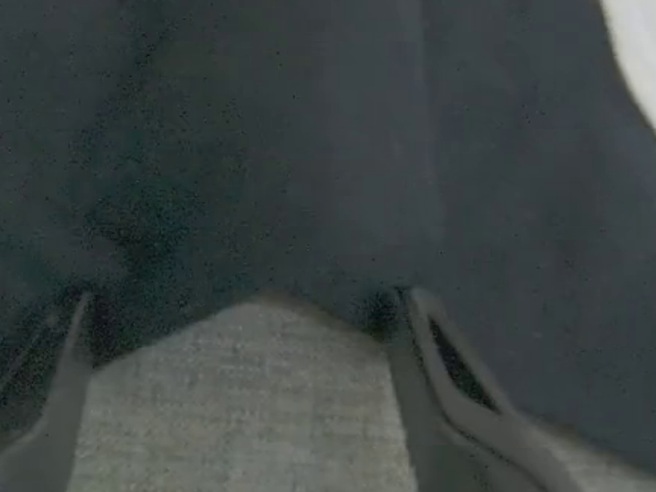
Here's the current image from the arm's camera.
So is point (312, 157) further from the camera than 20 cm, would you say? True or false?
False

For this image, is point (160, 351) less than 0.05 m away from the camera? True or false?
False

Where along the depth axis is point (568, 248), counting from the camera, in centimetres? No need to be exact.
13 cm

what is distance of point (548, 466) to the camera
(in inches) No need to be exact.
3 in

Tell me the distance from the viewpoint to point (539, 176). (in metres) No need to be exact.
0.13 m

